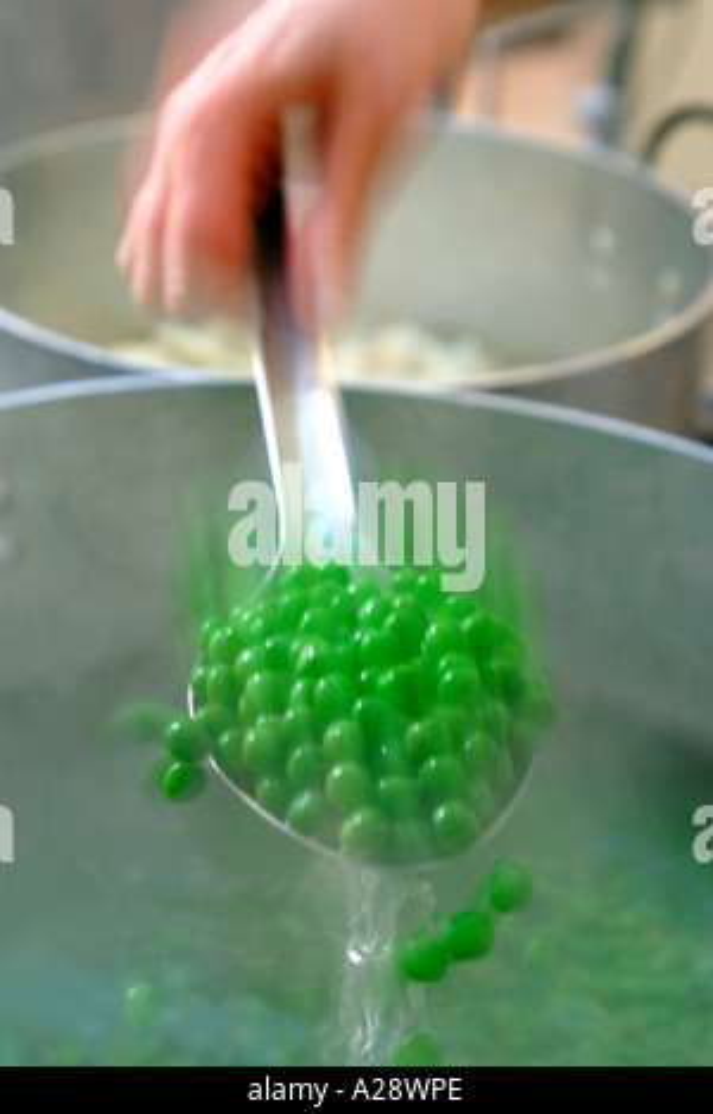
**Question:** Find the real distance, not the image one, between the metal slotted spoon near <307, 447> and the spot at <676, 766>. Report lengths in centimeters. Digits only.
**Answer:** 16.0

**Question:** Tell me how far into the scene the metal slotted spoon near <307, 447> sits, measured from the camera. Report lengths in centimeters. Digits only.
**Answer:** 53.4

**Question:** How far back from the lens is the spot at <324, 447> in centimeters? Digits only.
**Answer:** 53.4

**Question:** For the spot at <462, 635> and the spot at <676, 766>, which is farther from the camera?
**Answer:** spot at <676, 766>

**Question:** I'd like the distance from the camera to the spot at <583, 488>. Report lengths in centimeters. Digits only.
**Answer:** 59.5

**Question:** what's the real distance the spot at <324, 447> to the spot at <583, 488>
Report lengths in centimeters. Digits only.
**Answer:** 9.7

